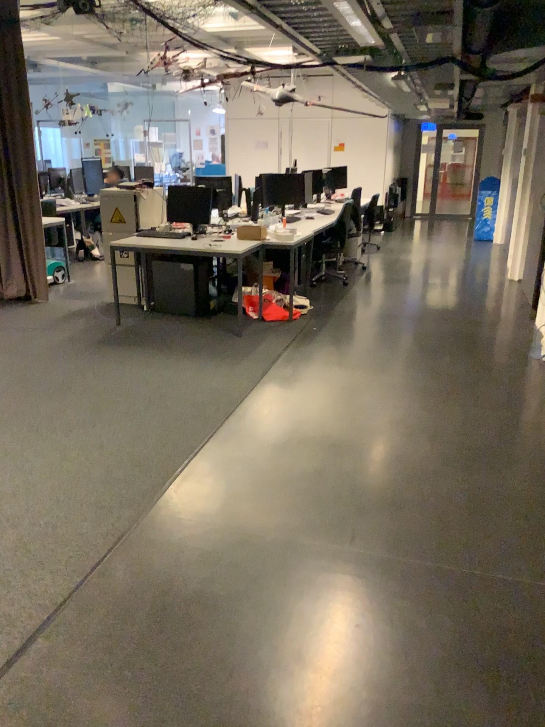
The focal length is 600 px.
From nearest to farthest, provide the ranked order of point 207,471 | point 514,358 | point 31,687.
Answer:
point 31,687 < point 207,471 < point 514,358

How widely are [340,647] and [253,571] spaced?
1.54 ft

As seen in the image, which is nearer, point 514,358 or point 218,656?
point 218,656

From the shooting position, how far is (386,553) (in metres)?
2.34

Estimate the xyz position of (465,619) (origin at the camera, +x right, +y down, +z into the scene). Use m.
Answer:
(0.65, 0.88, 2.01)

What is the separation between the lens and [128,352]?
465cm

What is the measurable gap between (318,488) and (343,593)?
716 mm

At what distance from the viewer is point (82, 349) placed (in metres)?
4.70

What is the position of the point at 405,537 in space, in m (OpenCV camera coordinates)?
(0.55, 0.73, 2.45)

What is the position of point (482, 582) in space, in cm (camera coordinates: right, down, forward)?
(76, 82, 218)

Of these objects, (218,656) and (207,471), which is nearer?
(218,656)

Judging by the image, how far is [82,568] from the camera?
2244 millimetres

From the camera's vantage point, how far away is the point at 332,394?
3.89 metres

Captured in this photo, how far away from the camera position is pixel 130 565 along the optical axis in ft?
7.43

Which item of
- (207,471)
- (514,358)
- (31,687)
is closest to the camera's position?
(31,687)

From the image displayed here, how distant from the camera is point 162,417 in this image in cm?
351

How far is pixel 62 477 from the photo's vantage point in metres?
2.87

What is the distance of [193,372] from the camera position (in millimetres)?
4246

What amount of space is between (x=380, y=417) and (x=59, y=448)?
180 centimetres

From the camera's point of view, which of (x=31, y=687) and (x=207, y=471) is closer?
(x=31, y=687)

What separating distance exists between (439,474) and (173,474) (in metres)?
1.29

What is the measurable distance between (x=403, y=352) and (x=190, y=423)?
6.53 feet

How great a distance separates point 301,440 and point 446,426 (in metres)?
0.85
